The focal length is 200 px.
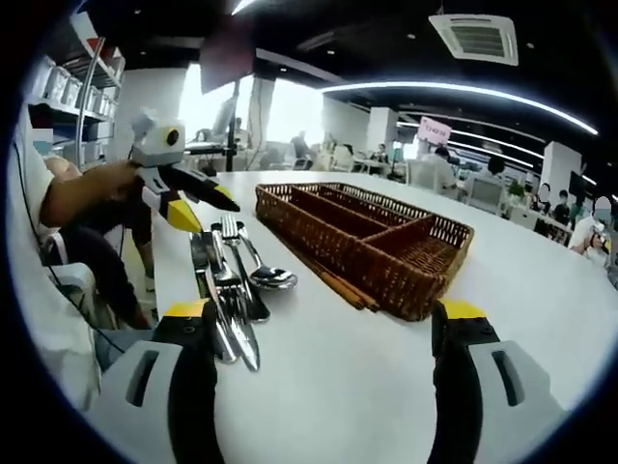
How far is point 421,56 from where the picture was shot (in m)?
2.056

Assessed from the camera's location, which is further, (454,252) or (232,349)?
(454,252)

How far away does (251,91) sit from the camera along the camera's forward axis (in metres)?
3.459

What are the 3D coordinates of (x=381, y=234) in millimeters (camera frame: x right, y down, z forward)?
(76, 22, 238)

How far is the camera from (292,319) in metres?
0.158

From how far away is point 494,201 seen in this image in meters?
1.624

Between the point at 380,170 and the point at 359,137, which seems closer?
the point at 380,170

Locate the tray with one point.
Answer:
(368,232)

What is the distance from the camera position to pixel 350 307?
0.597 feet

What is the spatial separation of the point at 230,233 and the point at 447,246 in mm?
383

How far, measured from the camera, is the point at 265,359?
0.377 ft

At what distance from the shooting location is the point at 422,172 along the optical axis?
2008 millimetres

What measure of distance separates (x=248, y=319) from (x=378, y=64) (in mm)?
4014

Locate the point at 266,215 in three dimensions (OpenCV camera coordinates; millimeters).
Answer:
(-92, -1, 347)

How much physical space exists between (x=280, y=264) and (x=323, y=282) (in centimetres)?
5.8

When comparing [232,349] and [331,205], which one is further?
[331,205]

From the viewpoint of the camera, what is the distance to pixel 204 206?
1.247 ft

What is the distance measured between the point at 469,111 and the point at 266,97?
14.125 feet
